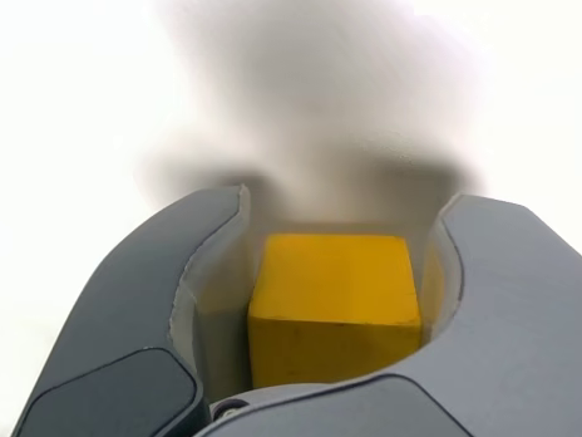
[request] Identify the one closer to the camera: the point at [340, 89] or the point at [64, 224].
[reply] point at [340, 89]
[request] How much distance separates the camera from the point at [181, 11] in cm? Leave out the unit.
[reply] 13.4
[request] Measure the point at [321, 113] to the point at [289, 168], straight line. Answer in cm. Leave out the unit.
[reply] 2.0
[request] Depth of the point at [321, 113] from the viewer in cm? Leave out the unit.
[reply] 14.8
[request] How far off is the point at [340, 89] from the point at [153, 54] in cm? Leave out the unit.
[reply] 5.5
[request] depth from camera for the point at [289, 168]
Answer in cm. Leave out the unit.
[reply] 15.7
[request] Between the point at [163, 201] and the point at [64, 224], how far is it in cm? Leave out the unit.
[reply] 3.8
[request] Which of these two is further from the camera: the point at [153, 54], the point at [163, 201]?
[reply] point at [163, 201]
